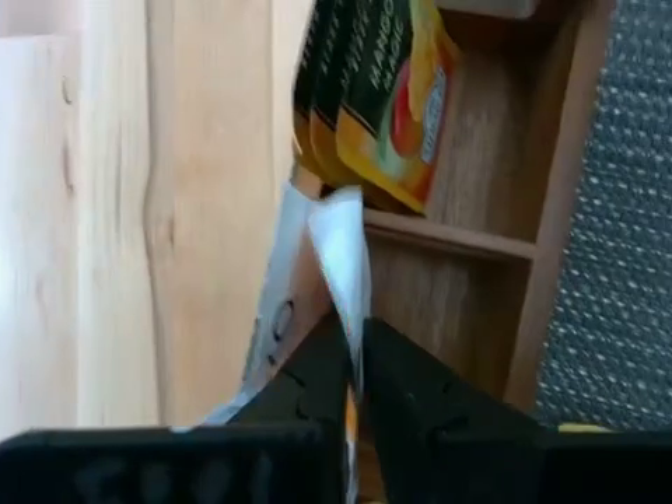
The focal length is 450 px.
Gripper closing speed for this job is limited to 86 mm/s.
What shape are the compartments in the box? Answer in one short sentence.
The compartments look rectangular.

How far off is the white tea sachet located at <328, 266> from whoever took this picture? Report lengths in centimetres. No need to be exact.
approximately 10 cm

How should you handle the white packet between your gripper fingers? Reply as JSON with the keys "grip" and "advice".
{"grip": "gentle", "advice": "Hold it lightly so it doesn't tear or crumple, and keep it clear of the box's edges as you move."}

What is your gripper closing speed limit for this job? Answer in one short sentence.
My gripper closing speed is limited to 86 mm/s.

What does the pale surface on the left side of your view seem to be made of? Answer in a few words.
Light-coloured wood.

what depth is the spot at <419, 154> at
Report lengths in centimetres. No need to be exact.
approximately 15 cm

